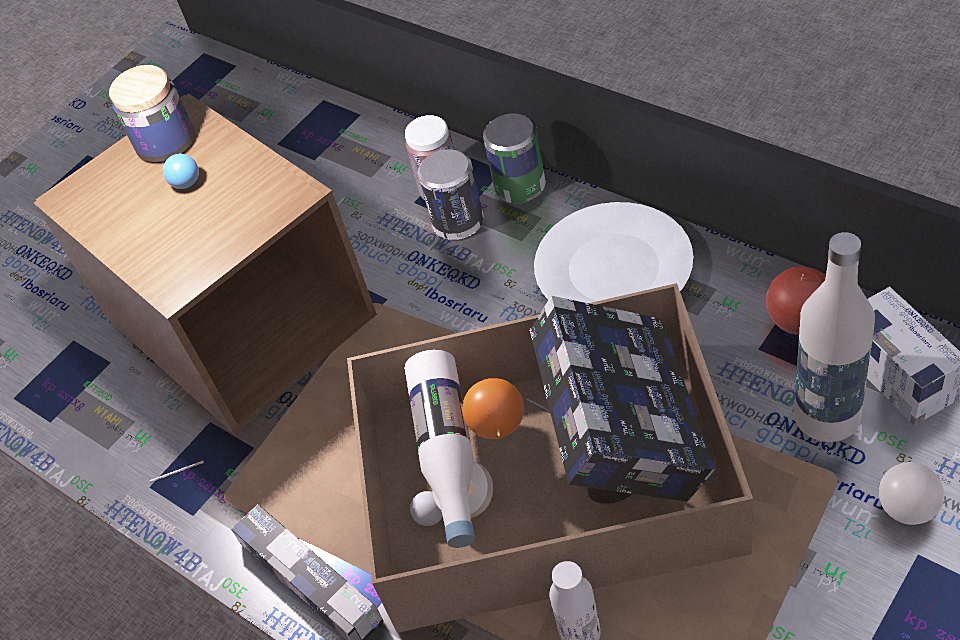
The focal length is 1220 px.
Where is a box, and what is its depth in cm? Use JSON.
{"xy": [911, 359], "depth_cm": 136.8}
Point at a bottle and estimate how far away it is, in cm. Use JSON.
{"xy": [573, 603], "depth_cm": 121.7}
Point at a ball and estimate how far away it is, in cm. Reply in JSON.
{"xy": [911, 493], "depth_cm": 128.2}
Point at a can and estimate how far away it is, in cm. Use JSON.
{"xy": [514, 158], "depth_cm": 165.3}
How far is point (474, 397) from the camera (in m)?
1.35
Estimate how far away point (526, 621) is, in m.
1.33
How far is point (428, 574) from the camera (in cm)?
125.6
